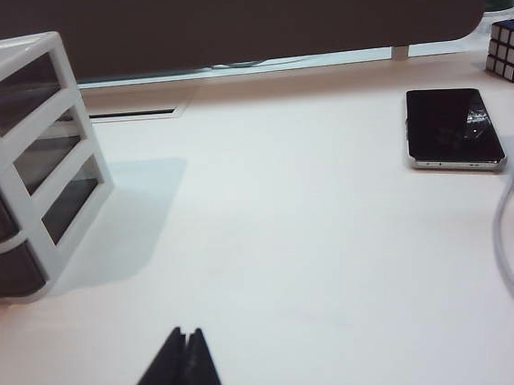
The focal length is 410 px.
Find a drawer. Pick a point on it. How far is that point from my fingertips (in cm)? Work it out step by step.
Where the fingertips would meet: at (188, 345), depth ~ 9.6 cm
Drawer: at (5, 168), depth ~ 27.7 cm
Ahead = object depth - fingertip depth = 27.7 - 9.6 = 18.1 cm
Right of the fingertips ~ -13.9 cm
Down from the fingertips ~ -4.7 cm
Straight-line distance = sqrt(ahead**2 + right**2 + down**2) = sqrt(18.1**2 + (-13.9)**2 + (-4.7)**2) = 23.3 cm
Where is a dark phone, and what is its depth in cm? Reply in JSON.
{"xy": [452, 128], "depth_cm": 41.2}
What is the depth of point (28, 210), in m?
0.299
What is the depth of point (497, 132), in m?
0.413
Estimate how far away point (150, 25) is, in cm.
64.1
